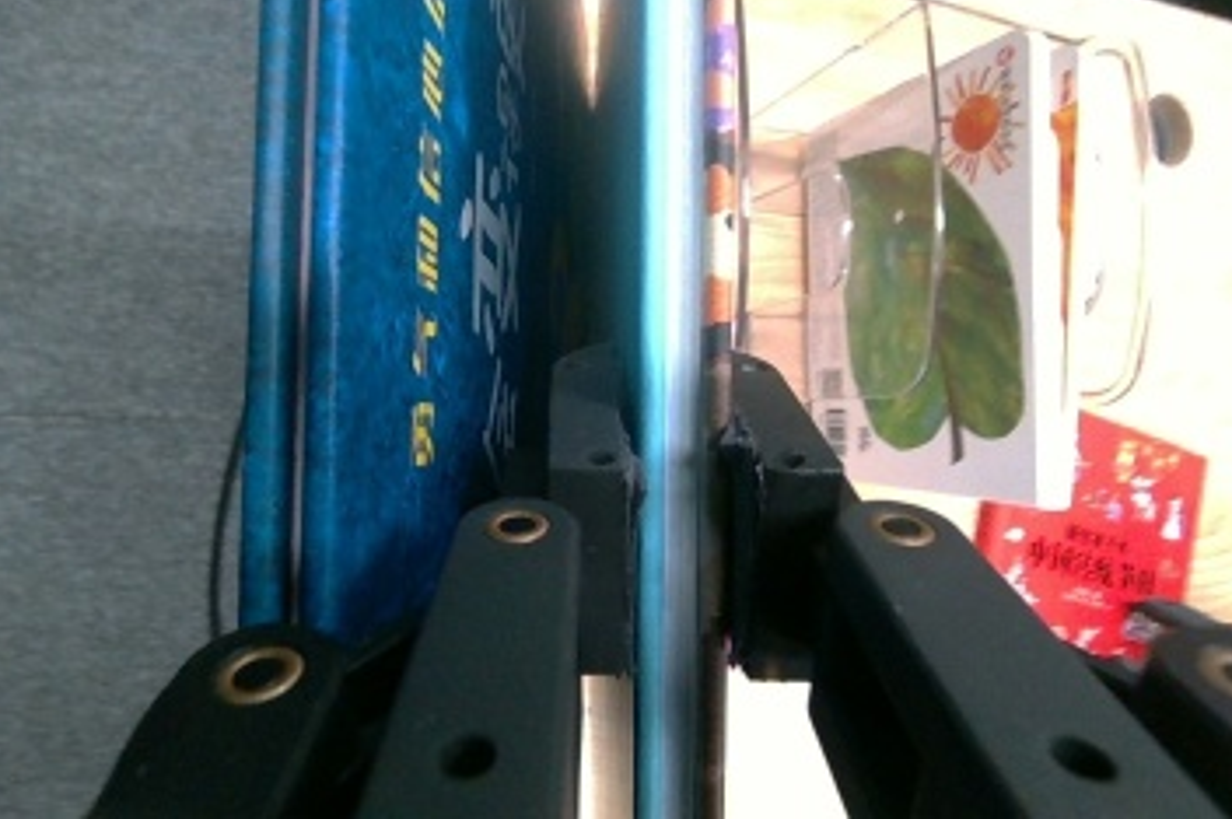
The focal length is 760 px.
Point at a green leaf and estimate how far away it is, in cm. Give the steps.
Pixel: (932, 320)
Edge pixels: (925, 157), (939, 430)
Apparent span = √((939 - 925)² + (430 - 157)²) = 273 px
Real span ≈ 11.4 cm
Depth = focal length × real span / apparent span = 760 × 11.4 / 273 = 31.7 cm
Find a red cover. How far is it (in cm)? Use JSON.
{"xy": [1093, 558], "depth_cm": 45.7}
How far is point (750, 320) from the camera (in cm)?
38.7
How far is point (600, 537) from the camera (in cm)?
8.2
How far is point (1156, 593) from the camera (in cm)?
47.5
